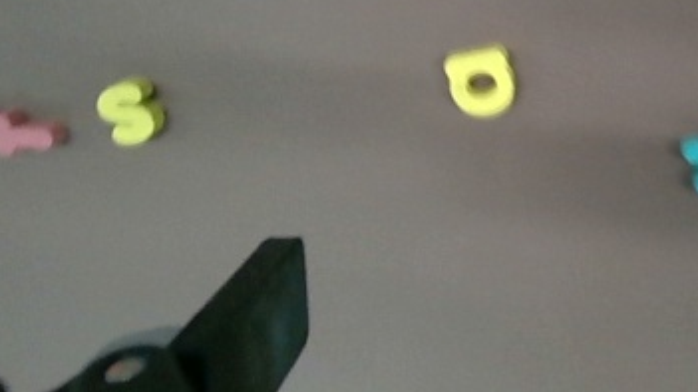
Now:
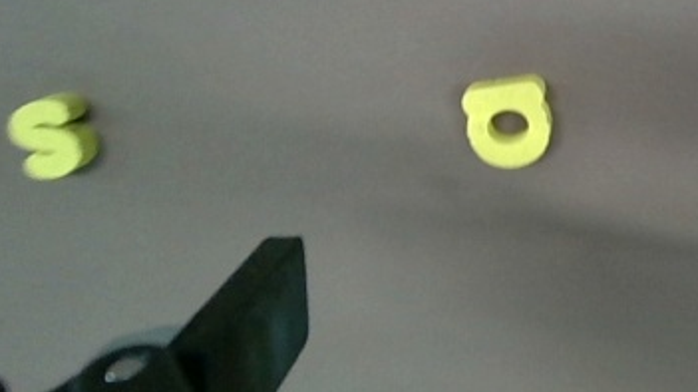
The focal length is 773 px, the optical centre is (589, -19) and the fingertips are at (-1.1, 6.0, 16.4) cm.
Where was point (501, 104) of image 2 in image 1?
[474, 68]
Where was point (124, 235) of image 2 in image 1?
[192, 185]
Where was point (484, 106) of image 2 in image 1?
[461, 70]
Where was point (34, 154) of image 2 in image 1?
[118, 126]
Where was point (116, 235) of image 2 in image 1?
[186, 185]
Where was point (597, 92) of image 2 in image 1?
[547, 53]
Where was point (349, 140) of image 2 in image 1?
[359, 103]
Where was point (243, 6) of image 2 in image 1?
[271, 1]
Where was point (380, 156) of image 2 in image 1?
[385, 113]
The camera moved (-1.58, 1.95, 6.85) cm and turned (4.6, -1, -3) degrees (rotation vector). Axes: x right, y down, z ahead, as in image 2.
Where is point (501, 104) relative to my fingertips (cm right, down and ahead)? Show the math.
Match in image 1: (474, 68)
Lens distortion: small
Corrected for the turn = (474, 68) rotated by (-4.6, 1, 3) degrees = (480, 125)
Disparity in x = 480 - 501 = -21 px
Pixels from centre = 480 - 589 = -109 px
Depth = (focal length × move right - pixels from centre × move ahead) / disparity = (773 × (-1.58) - (-109) × 6.85) / (-21) = (-1221.34 - (-746.65)) / (-21) = -474.69 / (-21) = 22.6 cm
Right of the camera = (x - centre x) × depth / focal length = (501 - 589) × 22.6 / 773 = -2.6 cm
Down from the camera = (y - centre y) × depth / focal length = (104 - (-19)) × 22.6 / 773 = 3.6 cm
From the fingertips = (right, down, depth) - fingertips = (-2.6, 3.6, 22.6) - (-1.1, 6.0, 16.4) = (-1.5, -2.4, 6.2) cm
Between the fingers? no
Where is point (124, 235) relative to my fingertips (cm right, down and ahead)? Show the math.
Match in image 1: (192, 185)
Lens distortion: small
Corrected for the turn = (192, 185) rotated by (-4.6, 1, 3) degrees = (188, 229)
Disparity in x = 188 - 124 = 64 px
Pixels from centre = 188 - 589 = -401 px
Depth = (focal length × move right - pixels from centre × move ahead) / disparity = (773 × (-1.58) - (-401) × 6.85) / 64 = (-1221.34 - (-2746.85)) / 64 = 1525.51 / 64 = 23.8 cm
Right of the camera ≈ -14.5 cm
Down from the camera ≈ 8.0 cm
From the fingertips = (right, down, depth) - fingertips = (-14.5, 8.0, 23.8) - (-1.1, 6.0, 16.4) = (-13.4, 2.0, 7.4) cm
Between the fingers? no
